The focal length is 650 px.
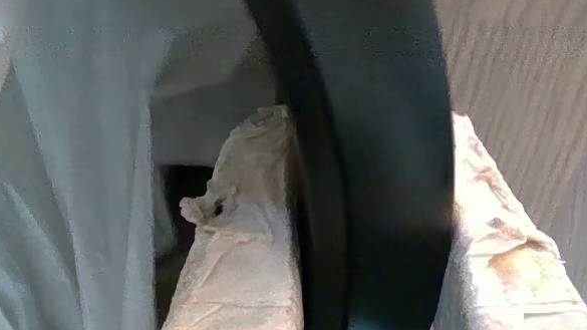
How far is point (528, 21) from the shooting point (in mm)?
433

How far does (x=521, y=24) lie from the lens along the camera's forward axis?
0.433m

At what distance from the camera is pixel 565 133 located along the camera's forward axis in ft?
1.576

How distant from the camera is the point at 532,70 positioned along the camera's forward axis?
1.478ft

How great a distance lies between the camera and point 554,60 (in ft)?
1.475

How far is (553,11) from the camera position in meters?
0.432

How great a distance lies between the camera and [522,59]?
445mm
